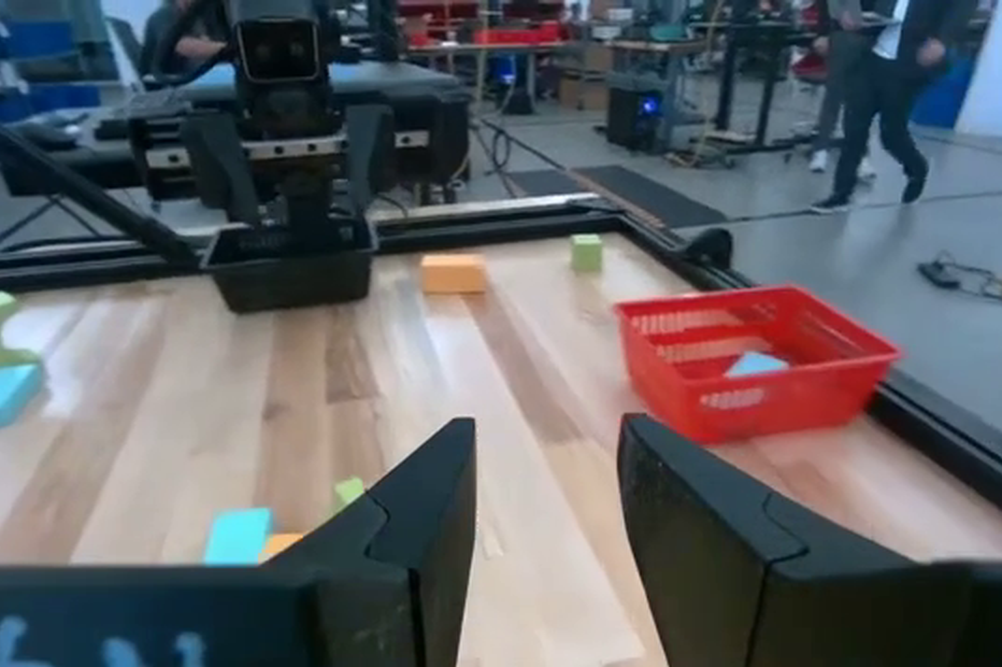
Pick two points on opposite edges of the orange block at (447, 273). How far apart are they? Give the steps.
Physical size ~ 6.2 cm
Edge pixels: (421, 273), (485, 273)
Size in pixels = 485 - 421 = 64 px
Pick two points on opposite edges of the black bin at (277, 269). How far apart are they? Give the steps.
Physical size ~ 13.7 cm
Edge pixels: (208, 272), (371, 262)
Size in pixels = sqrt((371 - 208)**2 + (272 - 262)**2) = 163 px
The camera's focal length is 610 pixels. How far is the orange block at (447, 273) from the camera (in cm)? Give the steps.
Depth = focal length * physical size / size in pixels = 610 * 6.2 / 64 = 59.1 cm
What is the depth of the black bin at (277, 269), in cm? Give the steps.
Depth = focal length * physical size / size in pixels = 610 * 13.7 / 163 = 51.3 cm
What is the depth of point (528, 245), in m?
0.71
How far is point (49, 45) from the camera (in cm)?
356.0
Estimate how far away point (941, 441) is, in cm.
35.9
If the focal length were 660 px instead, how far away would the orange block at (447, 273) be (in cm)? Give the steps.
Depth = focal length * physical size / size in pixels = 660 * 6.2 / 64 = 63.9 cm
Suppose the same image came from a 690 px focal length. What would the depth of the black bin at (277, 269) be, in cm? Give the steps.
Depth = focal length * physical size / size in pixels = 690 * 13.7 / 163 = 58.0 cm
